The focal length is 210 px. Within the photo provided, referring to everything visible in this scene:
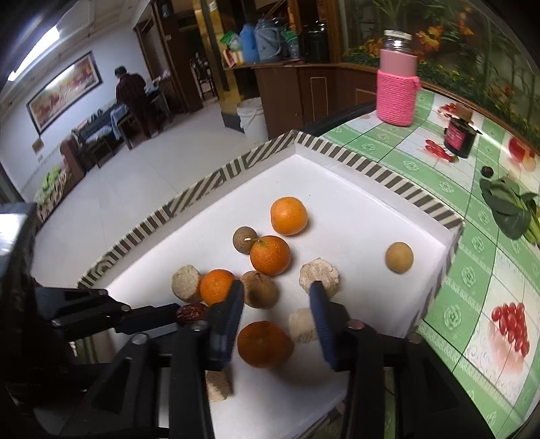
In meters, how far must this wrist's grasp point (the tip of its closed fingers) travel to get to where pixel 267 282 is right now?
0.016

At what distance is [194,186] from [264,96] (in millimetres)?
1542

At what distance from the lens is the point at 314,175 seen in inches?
9.25

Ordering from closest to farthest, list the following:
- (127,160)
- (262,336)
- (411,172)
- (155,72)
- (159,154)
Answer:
(262,336), (411,172), (159,154), (127,160), (155,72)

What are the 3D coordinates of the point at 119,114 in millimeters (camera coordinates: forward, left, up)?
(2185, 2484, 1880)

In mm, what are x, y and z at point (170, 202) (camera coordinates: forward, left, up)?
(190, 106, 30)

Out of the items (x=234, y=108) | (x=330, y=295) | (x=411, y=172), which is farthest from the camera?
(x=234, y=108)

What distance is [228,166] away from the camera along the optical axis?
214 millimetres

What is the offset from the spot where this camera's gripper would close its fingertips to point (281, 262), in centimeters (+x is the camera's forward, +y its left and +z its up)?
(2.1, -0.3, 1.4)

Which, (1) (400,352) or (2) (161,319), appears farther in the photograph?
(2) (161,319)

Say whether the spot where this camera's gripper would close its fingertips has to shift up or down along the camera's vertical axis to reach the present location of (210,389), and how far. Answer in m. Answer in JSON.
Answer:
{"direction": "down", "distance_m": 0.063}

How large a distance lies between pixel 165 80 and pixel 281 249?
13.821ft

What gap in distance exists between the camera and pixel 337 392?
0.104 meters

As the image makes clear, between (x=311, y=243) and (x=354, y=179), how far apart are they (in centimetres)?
9.2

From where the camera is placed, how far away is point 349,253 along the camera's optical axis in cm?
16.7

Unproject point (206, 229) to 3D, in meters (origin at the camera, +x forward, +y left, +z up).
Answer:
(0.207, 0.071, 0.003)

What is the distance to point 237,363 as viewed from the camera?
0.126m

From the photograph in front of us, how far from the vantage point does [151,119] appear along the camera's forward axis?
8.141 feet

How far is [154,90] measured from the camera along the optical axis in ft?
8.020

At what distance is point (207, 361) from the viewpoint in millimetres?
64

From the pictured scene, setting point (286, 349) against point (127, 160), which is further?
point (127, 160)

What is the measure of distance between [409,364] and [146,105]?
11.886 ft

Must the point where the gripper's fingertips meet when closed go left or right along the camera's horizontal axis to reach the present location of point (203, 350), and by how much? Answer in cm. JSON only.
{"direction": "left", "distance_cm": 2.9}

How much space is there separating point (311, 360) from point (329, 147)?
0.687ft

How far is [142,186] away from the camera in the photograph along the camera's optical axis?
1714 mm

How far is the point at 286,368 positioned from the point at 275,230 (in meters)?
0.113

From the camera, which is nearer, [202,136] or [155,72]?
[202,136]
